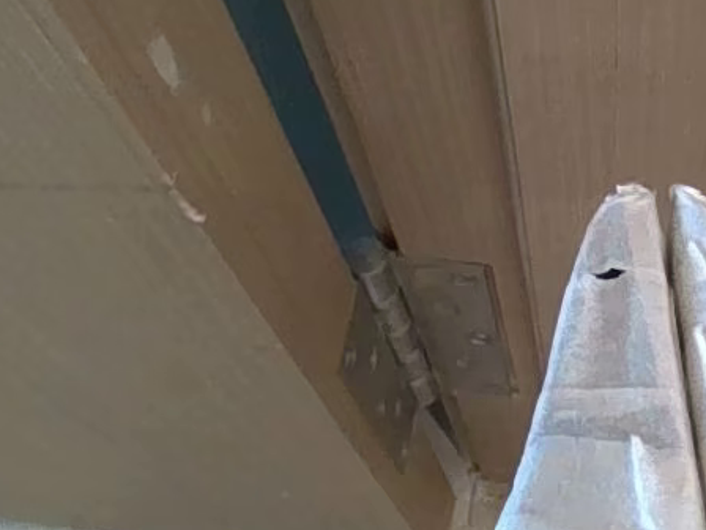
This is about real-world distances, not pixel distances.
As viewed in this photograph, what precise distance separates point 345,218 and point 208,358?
7.3cm

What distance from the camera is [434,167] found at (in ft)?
1.242

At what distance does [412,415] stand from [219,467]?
4.02 inches

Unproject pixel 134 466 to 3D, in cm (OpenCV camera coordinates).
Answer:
(-10.8, 10.4, 56.4)

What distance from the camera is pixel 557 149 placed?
0.329 meters

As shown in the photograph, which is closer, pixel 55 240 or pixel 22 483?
pixel 55 240

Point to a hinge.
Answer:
[431,339]

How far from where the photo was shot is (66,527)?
2.452 ft

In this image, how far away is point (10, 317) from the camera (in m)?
0.407

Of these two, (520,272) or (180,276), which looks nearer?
(180,276)

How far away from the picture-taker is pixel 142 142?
276 mm

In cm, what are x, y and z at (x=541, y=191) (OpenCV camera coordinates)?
(6.6, -2.5, 35.2)

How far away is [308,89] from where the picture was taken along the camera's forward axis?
0.345 metres

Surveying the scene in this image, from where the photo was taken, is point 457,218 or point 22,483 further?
point 22,483

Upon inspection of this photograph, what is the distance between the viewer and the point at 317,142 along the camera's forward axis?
1.204 feet

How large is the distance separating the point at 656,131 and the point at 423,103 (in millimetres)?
79

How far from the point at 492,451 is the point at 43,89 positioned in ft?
1.473

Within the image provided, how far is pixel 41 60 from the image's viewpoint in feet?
0.831
